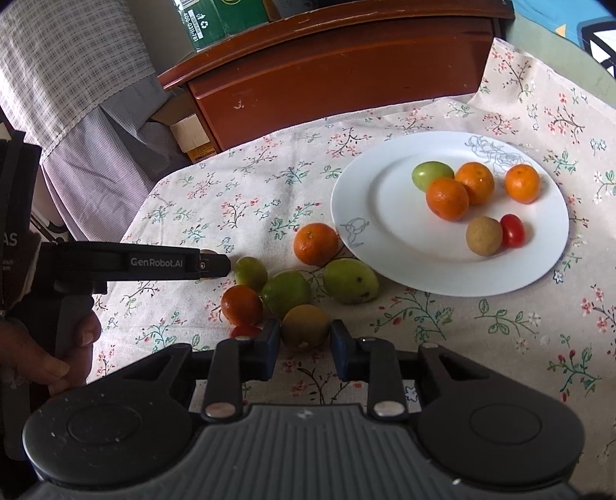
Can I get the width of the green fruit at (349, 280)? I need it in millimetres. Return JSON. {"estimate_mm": 35}
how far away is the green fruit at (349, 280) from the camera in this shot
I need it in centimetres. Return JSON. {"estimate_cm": 17.3}
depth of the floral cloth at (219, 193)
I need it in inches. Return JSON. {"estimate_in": 13.7}
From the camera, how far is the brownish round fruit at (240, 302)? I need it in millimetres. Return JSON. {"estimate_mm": 186}
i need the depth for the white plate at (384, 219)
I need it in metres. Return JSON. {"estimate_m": 0.220}
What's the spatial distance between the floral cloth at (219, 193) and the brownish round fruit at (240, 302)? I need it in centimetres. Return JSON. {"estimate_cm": 20.7}
